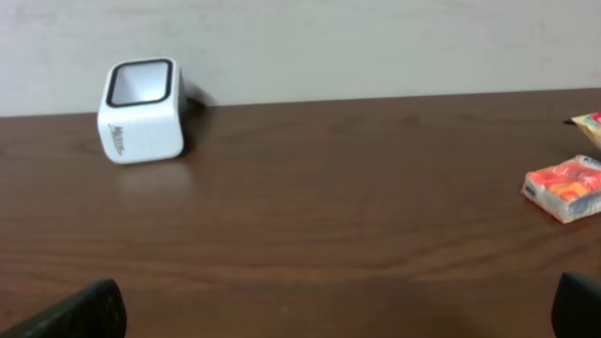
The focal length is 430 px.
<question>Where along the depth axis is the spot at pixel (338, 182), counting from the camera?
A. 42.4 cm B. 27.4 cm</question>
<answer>A</answer>
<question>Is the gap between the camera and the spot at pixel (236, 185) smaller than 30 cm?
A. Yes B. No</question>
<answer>B</answer>
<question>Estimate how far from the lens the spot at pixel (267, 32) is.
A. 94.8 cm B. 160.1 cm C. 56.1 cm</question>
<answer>C</answer>
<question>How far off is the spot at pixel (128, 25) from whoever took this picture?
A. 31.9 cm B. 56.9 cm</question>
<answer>B</answer>
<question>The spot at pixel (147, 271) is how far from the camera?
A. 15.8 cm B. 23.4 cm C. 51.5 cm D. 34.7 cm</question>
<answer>D</answer>
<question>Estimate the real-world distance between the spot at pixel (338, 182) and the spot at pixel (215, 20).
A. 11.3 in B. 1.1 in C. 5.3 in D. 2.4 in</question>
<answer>A</answer>
